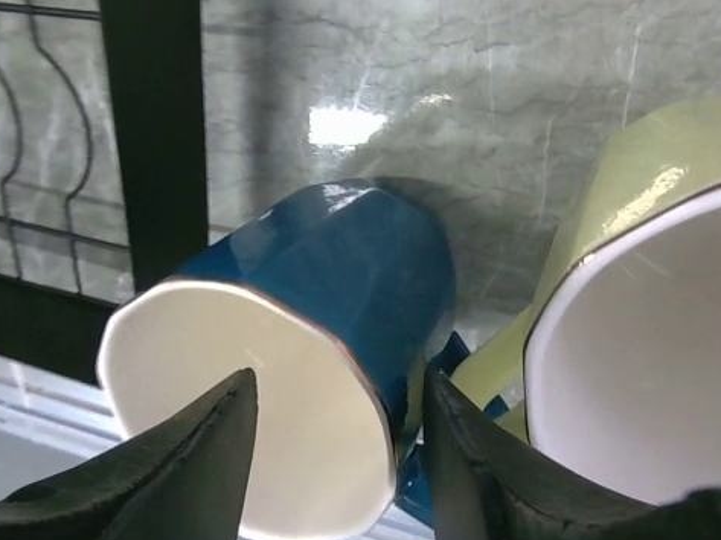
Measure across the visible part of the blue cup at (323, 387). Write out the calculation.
Actual size ≈ 7.3 cm
Endpoints: (221, 241), (396, 491)
Apparent size = sqrt((396 - 221)^2 + (491 - 241)^2) = 305 px
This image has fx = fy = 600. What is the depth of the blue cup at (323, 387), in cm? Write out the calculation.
Depth = focal length * actual size / apparent size = 600 * 7.3 / 305 = 14.4 cm
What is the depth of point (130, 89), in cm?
17.5
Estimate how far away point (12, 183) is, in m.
0.29
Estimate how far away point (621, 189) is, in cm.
11.4
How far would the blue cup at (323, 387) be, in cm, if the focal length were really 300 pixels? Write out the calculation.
Depth = focal length * actual size / apparent size = 300 * 7.3 / 305 = 7.2 cm
